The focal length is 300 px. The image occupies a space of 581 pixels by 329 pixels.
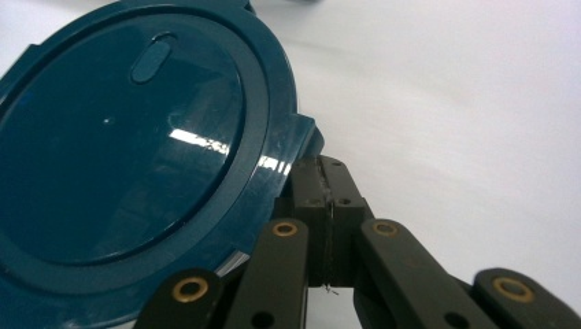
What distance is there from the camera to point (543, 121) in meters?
0.161

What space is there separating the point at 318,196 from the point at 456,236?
0.336 feet

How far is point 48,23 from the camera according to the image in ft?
0.883

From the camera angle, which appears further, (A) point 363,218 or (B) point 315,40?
(B) point 315,40

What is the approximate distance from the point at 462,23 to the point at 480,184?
0.112 m

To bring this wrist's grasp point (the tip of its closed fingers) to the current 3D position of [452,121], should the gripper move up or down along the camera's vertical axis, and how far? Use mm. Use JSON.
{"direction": "up", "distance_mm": 31}

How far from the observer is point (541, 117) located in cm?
16.2

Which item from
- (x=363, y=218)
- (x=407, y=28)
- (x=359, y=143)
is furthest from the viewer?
(x=407, y=28)

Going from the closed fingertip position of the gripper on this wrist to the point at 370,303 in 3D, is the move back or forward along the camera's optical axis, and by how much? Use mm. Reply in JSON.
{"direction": "back", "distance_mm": 44}

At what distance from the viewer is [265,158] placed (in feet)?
0.318

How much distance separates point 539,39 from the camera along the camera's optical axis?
0.594 ft

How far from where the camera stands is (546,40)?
0.180 meters

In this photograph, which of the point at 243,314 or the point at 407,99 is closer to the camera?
the point at 243,314

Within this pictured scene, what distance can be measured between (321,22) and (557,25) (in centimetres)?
14.6

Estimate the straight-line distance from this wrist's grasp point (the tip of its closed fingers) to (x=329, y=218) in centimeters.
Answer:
3.6

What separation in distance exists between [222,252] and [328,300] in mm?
79

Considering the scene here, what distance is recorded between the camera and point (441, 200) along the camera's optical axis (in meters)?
0.153

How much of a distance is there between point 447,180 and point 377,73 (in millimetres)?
80

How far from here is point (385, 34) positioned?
202mm

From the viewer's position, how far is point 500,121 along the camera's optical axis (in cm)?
16.5

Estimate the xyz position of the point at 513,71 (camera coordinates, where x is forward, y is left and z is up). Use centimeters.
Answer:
(17.6, -13.3, 5.5)

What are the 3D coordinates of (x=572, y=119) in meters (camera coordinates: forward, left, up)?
(0.159, -0.151, 0.024)

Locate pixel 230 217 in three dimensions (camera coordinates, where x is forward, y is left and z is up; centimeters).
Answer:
(9.1, 1.8, -1.6)

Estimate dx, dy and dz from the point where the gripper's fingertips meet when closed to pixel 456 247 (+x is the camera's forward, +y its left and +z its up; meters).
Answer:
(0.031, -0.072, -0.034)

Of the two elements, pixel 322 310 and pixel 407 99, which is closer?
pixel 322 310

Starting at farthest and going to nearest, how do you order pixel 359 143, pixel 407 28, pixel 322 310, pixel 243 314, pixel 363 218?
pixel 407 28, pixel 359 143, pixel 322 310, pixel 363 218, pixel 243 314
